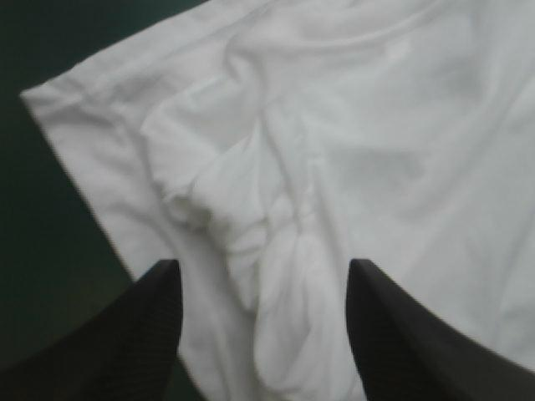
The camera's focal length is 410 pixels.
**How far across, left or right, is the white cloth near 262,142 from the jaws in millimeters?**
1 mm left

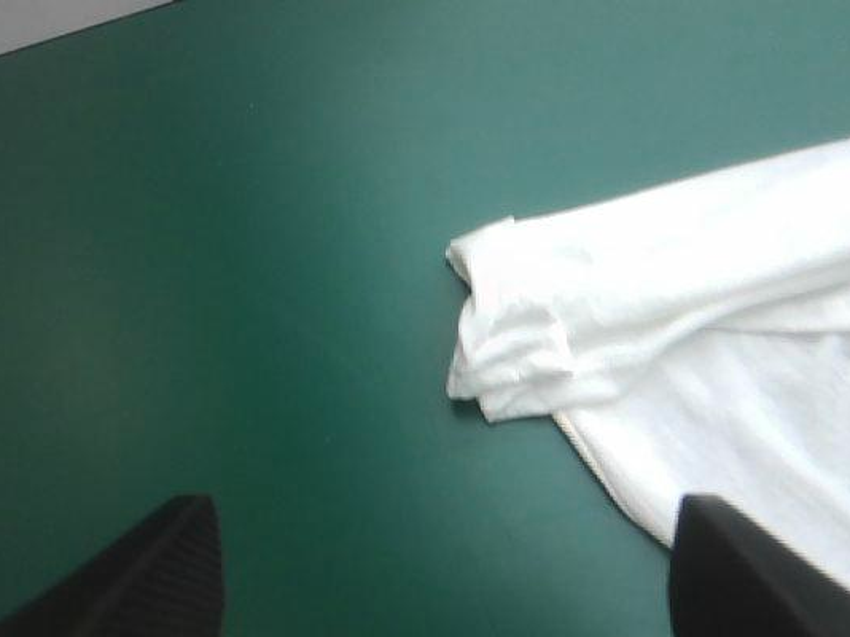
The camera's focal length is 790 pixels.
**How far across, left or right, is the white cloth near 739,333 from the jaws?
Options: 141 mm left | 141 mm right**
141 mm right

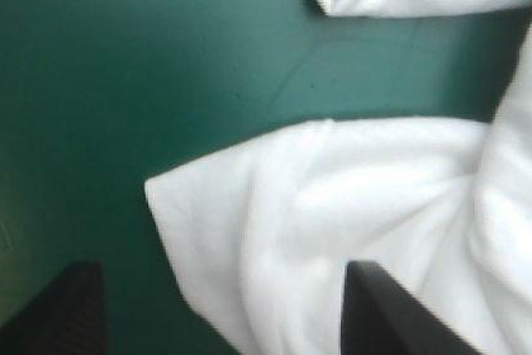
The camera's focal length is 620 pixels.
**How far across, left or right, is the white cloth near 502,222 from the jaws?
Options: 66 mm left | 66 mm right**
66 mm right

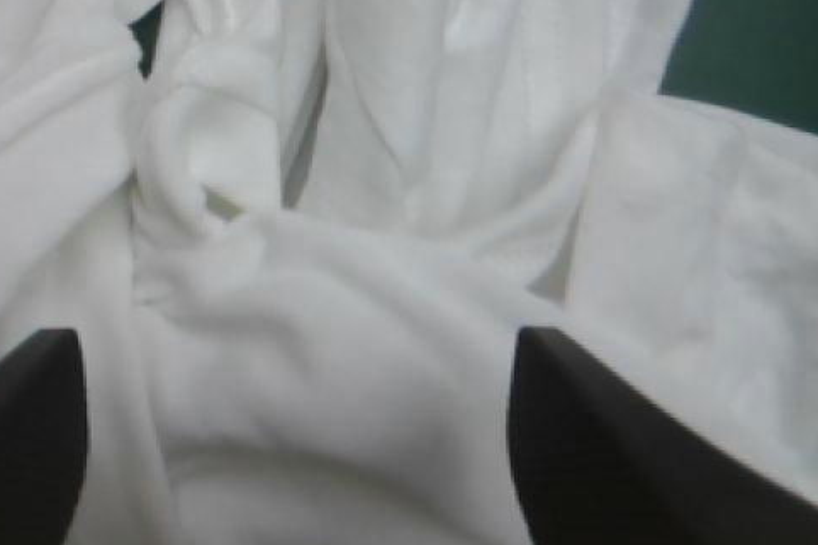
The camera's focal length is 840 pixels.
**How far across, left or right, is the white cloth near 399,145 from the jaws in millimeters?**
18 mm right

